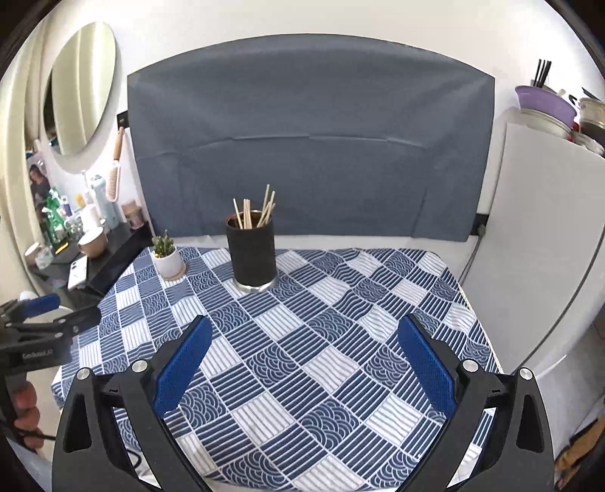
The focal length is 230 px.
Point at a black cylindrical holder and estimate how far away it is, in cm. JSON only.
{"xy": [251, 257], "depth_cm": 48.9}
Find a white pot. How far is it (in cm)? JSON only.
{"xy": [168, 260], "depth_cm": 52.8}
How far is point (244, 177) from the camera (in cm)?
62.7
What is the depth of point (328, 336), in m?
0.429
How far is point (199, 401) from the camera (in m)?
0.303
